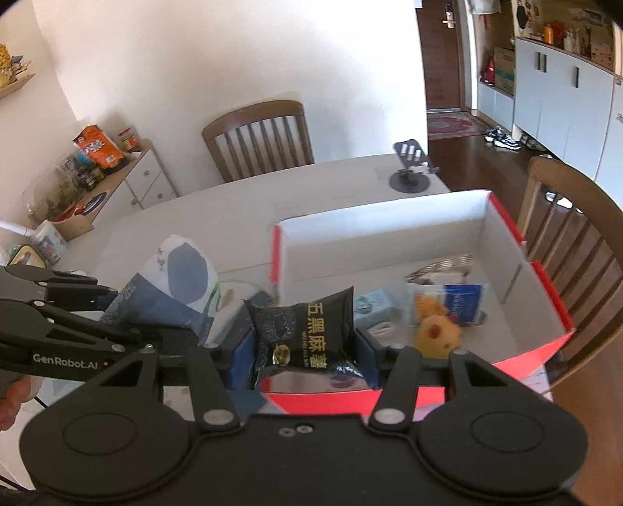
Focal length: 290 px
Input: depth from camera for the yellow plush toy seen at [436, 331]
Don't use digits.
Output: Two hundred forty-eight millimetres
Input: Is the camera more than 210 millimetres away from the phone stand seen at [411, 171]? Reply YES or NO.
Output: YES
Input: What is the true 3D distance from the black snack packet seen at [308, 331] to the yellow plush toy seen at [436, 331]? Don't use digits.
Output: One hundred seventy millimetres
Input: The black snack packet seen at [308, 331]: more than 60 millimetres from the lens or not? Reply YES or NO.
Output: YES
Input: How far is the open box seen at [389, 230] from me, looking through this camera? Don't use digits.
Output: Three hundred fifty-four millimetres
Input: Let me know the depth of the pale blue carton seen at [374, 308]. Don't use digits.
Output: Three hundred twenty-four millimetres
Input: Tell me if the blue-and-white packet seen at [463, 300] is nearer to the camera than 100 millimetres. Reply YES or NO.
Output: NO
